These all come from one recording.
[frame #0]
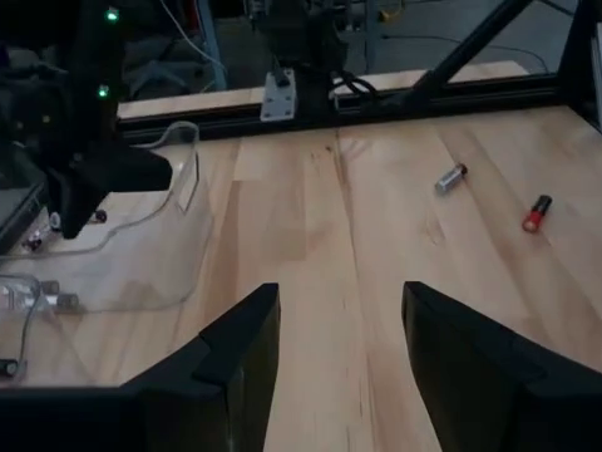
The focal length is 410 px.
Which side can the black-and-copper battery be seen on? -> right
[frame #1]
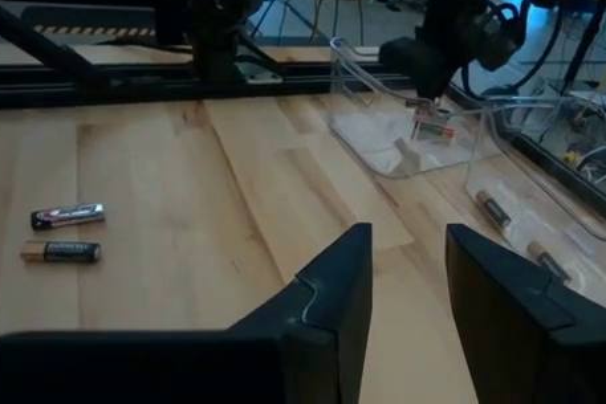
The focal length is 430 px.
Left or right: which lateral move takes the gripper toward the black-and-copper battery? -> left
